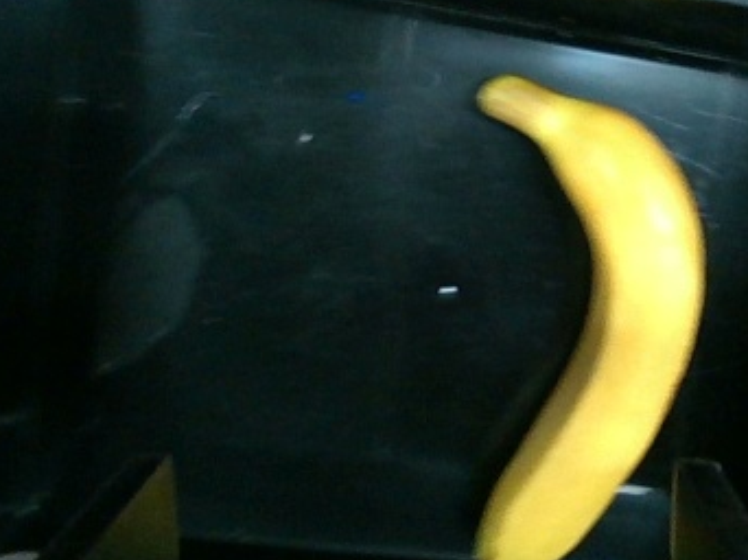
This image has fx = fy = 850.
<question>gripper axis vs the banana @ (593, 429): inside 40 millimeters?</question>
<answer>no</answer>
<question>fingertips to the banana @ (593, 429), forward component along the gripper's pointing direction only? Reply in plain English.</question>
<answer>134 millimeters in the pointing direction.</answer>
